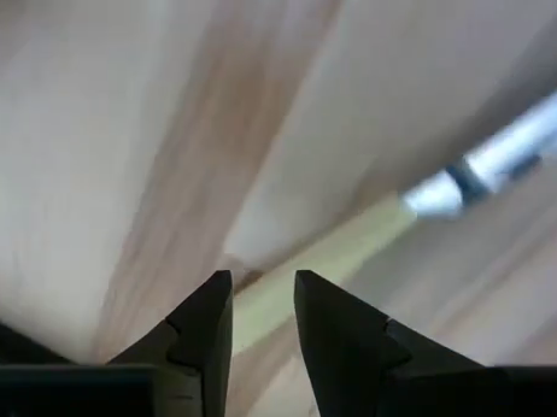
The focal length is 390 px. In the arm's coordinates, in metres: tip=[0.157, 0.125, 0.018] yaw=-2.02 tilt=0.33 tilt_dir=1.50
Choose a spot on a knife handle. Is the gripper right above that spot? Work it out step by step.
Knife handle: pixel (322, 262)
Spot straight below the gripper: (282, 242)
Gap right in the picture ~ 0.014 m
Gap up in the picture ~ -0.006 m
Picture right, in the arm's axes = (cos(yaw), sin(yaw)) = (cos(-2.02), sin(-2.02)) = (-0.434, -0.901)
Picture up, in the arm's axes = (-sin(yaw), cos(yaw)) = (0.901, -0.434)
Move = gap right * picture right + gap up * picture up = 0.014 * (-0.434, -0.901) + (-0.006) * (0.901, -0.434) = (-0.011, -0.010) m
Goal = tip + move = (0.157, 0.125) + (-0.011, -0.010) = (0.146, 0.115) m
Length of the move = sqrt((-0.011)**2 + (-0.010)**2) = 0.015 m
Lined up (within 0.02 m)? 0.015 < 0.02, so yes
